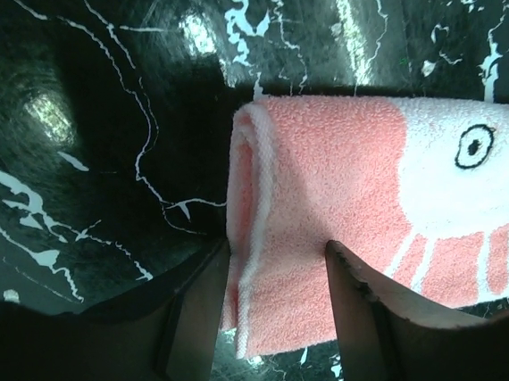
The fingertips would draw level with the salmon-pink towel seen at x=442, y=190 after a forward move of 2.3 cm.
For alignment with the salmon-pink towel, the direction of travel is right.
